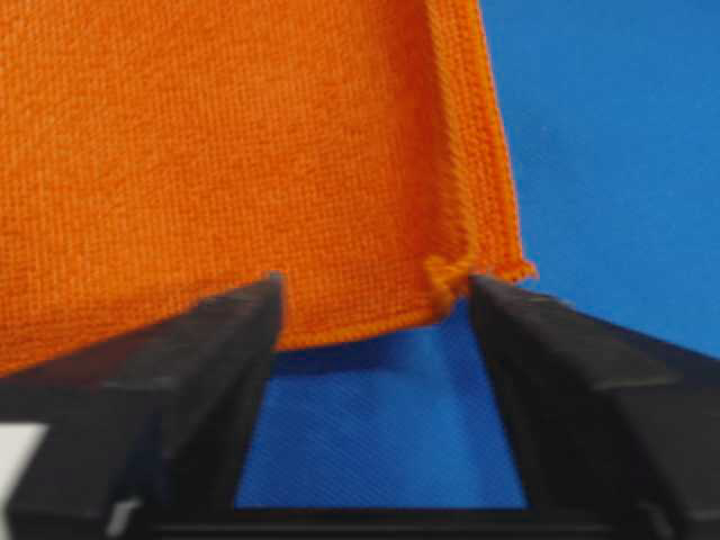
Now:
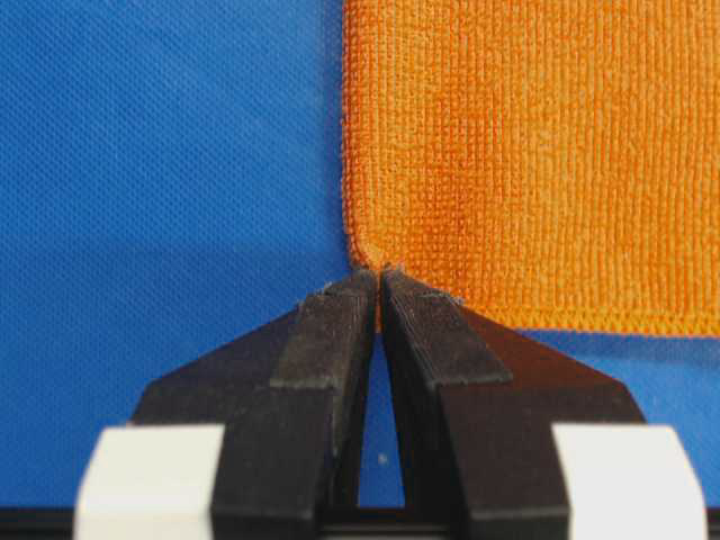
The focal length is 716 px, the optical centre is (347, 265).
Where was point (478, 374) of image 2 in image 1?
on the gripper
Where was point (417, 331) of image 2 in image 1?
on the gripper
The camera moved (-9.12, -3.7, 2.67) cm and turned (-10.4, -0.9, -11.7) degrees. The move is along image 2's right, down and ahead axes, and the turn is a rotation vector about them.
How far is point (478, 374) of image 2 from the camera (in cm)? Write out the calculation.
In image 1: it moves with the camera, so can't triangulate
Depth by eye ~ 8.5 cm
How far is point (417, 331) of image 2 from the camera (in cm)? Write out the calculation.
In image 1: it moves with the camera, so can't triangulate
Depth by eye ~ 10.5 cm
